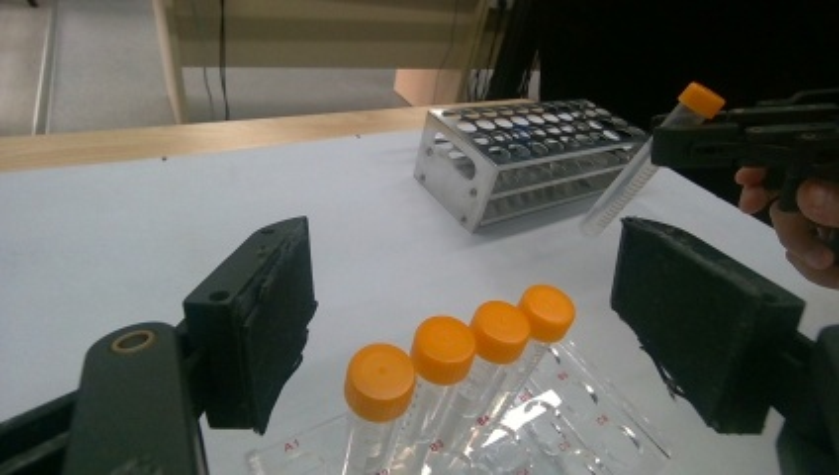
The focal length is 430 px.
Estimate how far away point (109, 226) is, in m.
0.316
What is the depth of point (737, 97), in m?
1.010
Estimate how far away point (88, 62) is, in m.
2.041
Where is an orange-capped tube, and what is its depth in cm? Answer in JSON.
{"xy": [380, 380], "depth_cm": 12.4}
